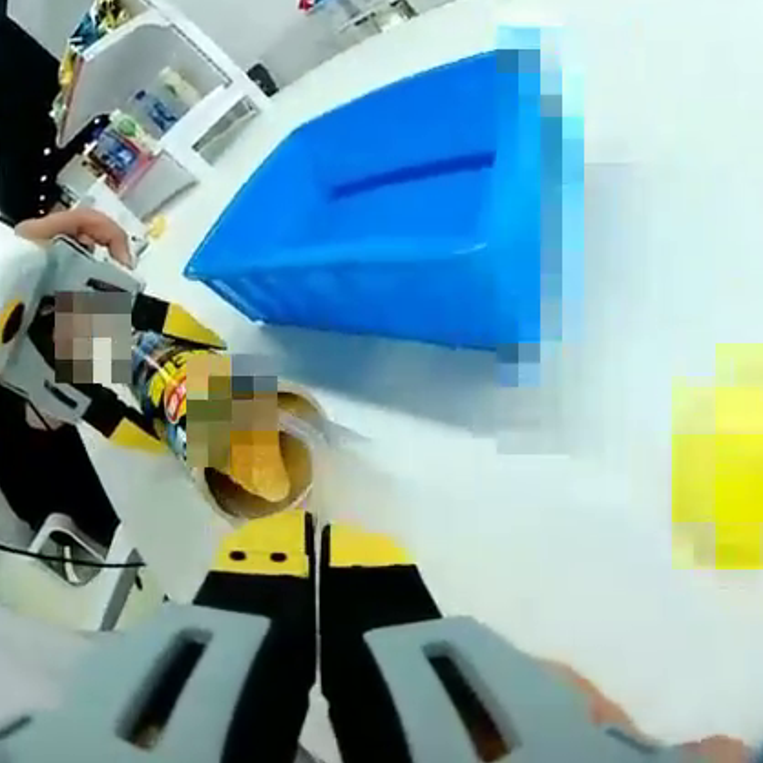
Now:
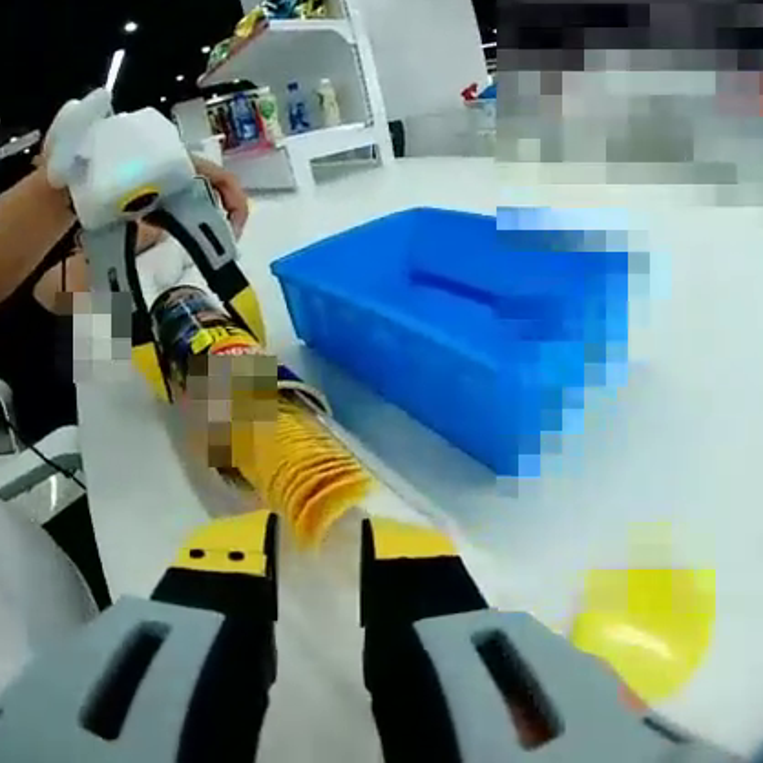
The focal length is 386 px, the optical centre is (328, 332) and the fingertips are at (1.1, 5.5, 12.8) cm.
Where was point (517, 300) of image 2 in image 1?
[451, 159]
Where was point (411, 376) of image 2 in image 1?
[368, 303]
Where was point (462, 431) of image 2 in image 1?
[450, 331]
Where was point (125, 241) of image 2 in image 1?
[38, 351]
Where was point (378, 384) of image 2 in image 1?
[345, 325]
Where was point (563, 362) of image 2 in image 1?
[526, 197]
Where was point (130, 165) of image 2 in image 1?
out of view
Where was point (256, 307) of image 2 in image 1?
[192, 320]
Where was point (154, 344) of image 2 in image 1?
[129, 415]
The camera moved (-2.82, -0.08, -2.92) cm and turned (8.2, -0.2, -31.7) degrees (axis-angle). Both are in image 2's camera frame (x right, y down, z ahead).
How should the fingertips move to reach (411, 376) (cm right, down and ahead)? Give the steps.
Same point in image 1: (368, 303)
Lens distortion: small
With the camera's turn undone = (368, 303) rotated by (-8.2, 0.2, 31.7) degrees = (364, 381)
Shift in x = 364 - 411 = -47 px
Pixels from centre = 364 - 328 = 36 px
Depth = (focal length * move right - pixels from centre * move ahead) / shift = (386 * (-2.82) - 36 * (-2.92)) / (-47) = (-1088.52 - (-105.12)) / (-47) = -983.4 / (-47) = 20.9 cm
Right of the camera = (x - centre x) * depth / focal length = (411 - 328) * 20.9 / 386 = 4.5 cm
Down from the camera = (y - centre y) * depth / focal length = (376 - 332) * 20.9 / 386 = 2.4 cm
From the fingertips = (right, down, depth) - fingertips = (4.5, 2.4, 20.9) - (1.1, 5.5, 12.8) = (3.4, -3.1, 8.1) cm
Between the fingers? no
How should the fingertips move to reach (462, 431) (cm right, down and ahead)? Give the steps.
Same point in image 1: (450, 331)
Lens distortion: too large to triangulate
Depth: about 18.5 cm
Right of the camera: about 6.9 cm
Down from the camera: about 5.1 cm
From the fingertips = (right, down, depth) - fingertips = (6.9, 5.1, 18.5) - (1.1, 5.5, 12.8) = (5.8, -0.4, 5.7) cm
Between the fingers? no
